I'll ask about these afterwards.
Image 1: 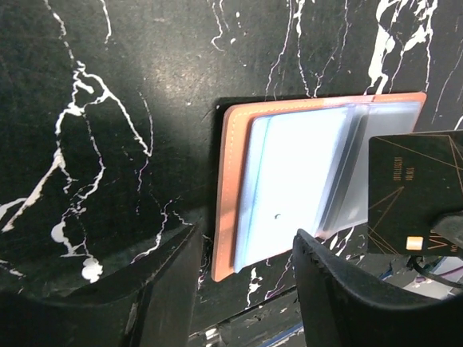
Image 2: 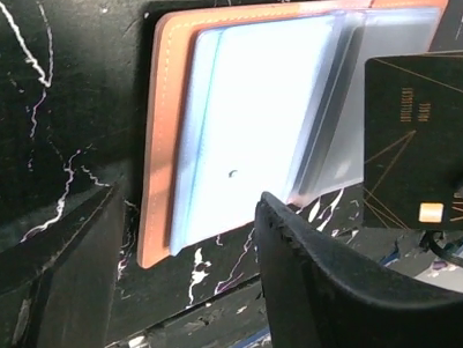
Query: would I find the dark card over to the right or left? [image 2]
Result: right
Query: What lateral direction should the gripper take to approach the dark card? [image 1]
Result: right
